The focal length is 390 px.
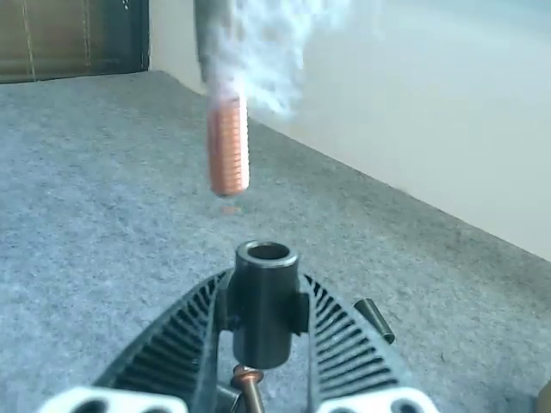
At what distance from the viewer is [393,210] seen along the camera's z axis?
0.45m

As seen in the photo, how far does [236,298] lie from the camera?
11.3 cm

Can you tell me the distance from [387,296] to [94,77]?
0.59 meters

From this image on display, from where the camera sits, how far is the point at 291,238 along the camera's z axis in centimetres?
37.3

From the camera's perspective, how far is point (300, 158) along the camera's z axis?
1.721ft

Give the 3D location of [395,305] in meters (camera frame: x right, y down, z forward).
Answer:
(0.091, 0.082, 0.322)

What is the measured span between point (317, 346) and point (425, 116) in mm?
417

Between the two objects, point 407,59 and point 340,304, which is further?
point 407,59

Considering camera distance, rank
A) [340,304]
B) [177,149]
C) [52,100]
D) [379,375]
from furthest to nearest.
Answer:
1. [52,100]
2. [177,149]
3. [340,304]
4. [379,375]

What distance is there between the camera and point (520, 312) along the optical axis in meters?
0.34

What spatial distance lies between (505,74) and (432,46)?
81 mm

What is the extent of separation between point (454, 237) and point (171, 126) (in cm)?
39.0

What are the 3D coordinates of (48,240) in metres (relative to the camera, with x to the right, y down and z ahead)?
(-0.191, 0.027, 0.315)

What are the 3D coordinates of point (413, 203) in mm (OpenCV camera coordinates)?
(158, -4, 476)

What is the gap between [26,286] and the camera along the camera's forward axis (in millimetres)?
273

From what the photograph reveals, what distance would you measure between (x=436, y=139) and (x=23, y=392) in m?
0.44

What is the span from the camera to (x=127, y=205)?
0.37 meters

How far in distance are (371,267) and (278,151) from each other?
9.25 inches

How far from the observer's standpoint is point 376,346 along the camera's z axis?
0.09 meters

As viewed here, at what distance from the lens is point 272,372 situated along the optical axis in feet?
0.82

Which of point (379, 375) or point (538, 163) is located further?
point (538, 163)

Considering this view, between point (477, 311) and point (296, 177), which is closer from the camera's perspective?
point (477, 311)

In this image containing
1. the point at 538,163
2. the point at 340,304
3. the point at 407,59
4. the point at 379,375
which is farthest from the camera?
the point at 407,59
